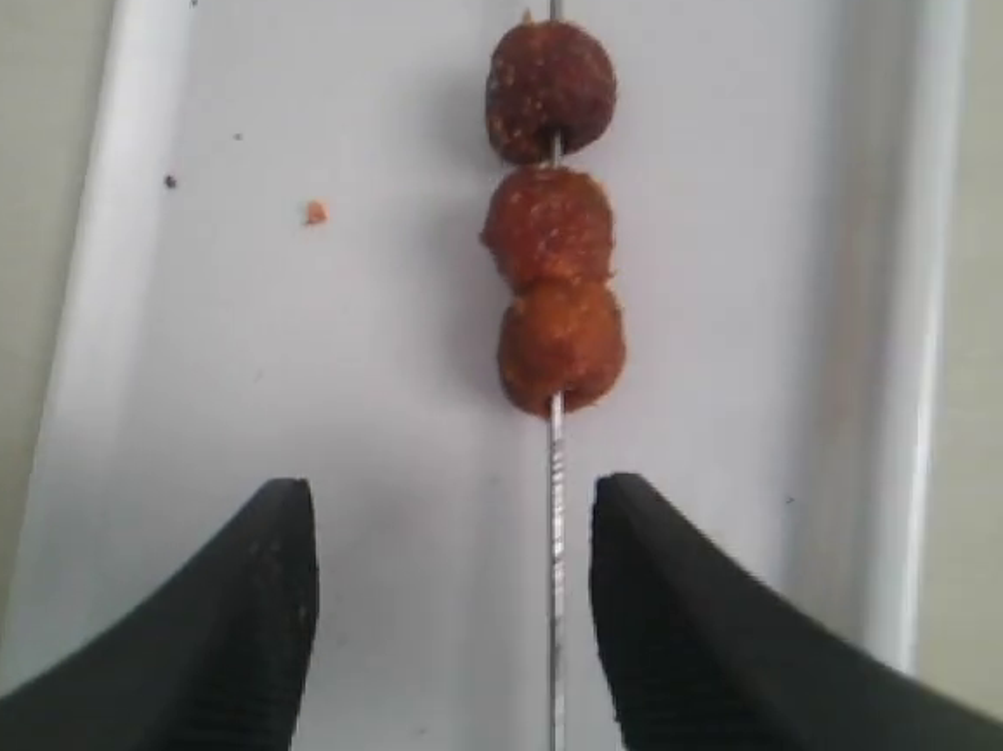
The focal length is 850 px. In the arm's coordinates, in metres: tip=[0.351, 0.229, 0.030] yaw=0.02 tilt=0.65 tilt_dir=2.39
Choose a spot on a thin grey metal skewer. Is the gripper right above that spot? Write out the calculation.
Thin grey metal skewer: at (557, 673)
Going straight down, the gripper lands at: (552, 504)
Gap right in the picture ≈ 0.001 m
Gap up in the picture ≈ -0.029 m
Picture right, in the arm's axes = (cos(yaw), sin(yaw)) = (cos(0.02), sin(0.02)) = (1.000, 0.020)
Picture up, in the arm's axes = (-sin(yaw), cos(yaw)) = (-0.020, 1.000)
Move = gap right × picture right + gap up × picture up = 0.001 × (1.000, 0.020) + (-0.029) × (-0.020, 1.000) = (0.002, -0.029) m
New position = tip + move = (0.351, 0.229) + (0.002, -0.029) = (0.353, 0.200) m
Distance to move = √(0.002² + (-0.029)²) = 0.029 m
Lined up (within 0.02 m)? 0.029 ≥ 0.02, so no
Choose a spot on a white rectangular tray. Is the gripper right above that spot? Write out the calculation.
White rectangular tray: at (242, 347)
Going straight down, the gripper lands at: (552, 504)
Gap right in the picture ≈ -0.080 m
Gap up in the picture ≈ 0.028 m
Picture right, in the arm's axes = (cos(yaw), sin(yaw)) = (cos(0.02), sin(0.02)) = (1.000, 0.020)
Picture up, in the arm's axes = (-sin(yaw), cos(yaw)) = (-0.020, 1.000)
Move = gap right × picture right + gap up × picture up = -0.080 × (1.000, 0.020) + 0.028 × (-0.020, 1.000) = (-0.081, 0.026) m
New position = tip + move = (0.351, 0.229) + (-0.081, 0.026) = (0.270, 0.255) m
Distance to move = √((-0.081)² + 0.026²) = 0.085 m
Lined up (within 0.02 m)? 0.085 ≥ 0.02, so no
